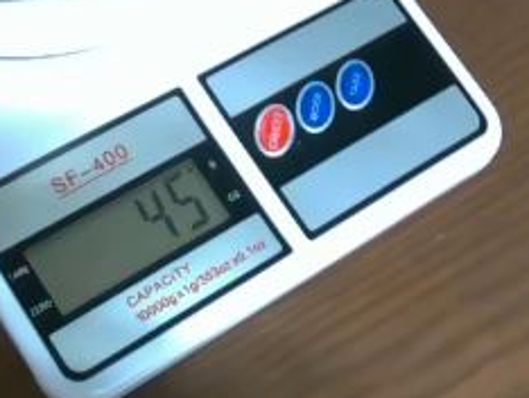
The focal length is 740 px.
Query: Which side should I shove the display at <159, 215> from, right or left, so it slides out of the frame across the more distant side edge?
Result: Left.
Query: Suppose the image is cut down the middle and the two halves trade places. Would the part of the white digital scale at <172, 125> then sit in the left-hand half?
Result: No.
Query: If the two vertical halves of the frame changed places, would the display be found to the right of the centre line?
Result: Yes.
